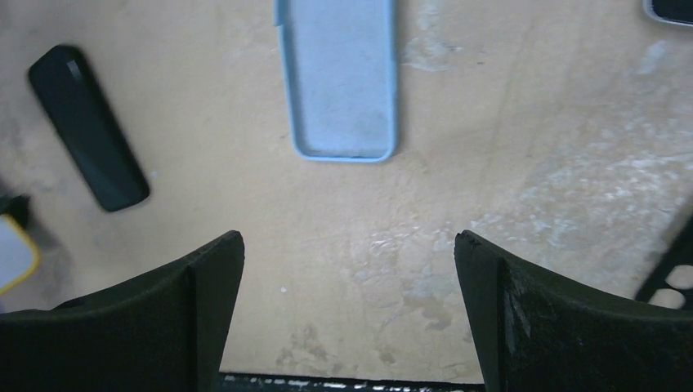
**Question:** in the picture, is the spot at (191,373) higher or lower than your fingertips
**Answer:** The spot at (191,373) is lower in the picture.

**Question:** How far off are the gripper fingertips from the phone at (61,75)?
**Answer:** Estimated at 33.7 centimetres.

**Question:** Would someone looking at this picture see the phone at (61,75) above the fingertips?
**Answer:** Yes.

